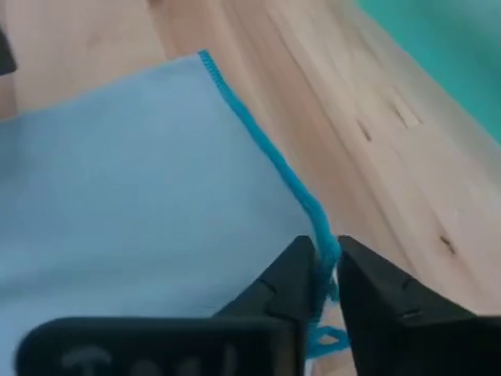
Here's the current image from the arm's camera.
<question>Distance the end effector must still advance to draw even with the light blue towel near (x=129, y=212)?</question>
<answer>5.6 centimeters</answer>
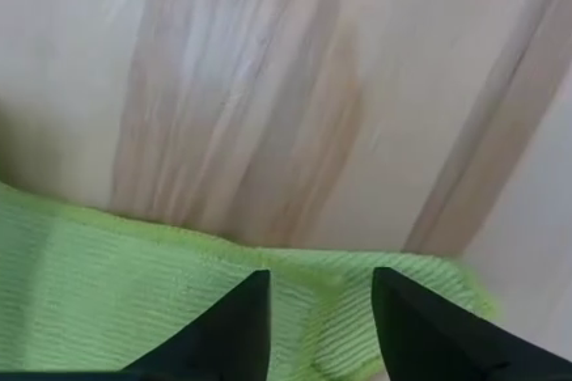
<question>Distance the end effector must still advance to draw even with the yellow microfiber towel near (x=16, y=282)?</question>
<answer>1.3 centimeters</answer>
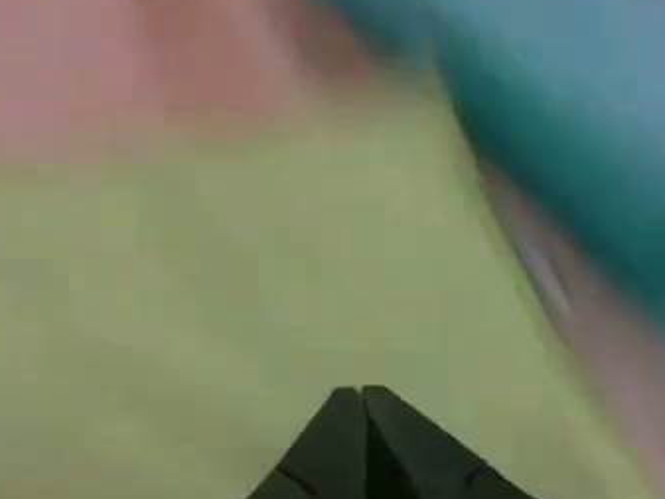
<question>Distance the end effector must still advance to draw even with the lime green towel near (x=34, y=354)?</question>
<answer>3.5 centimeters</answer>
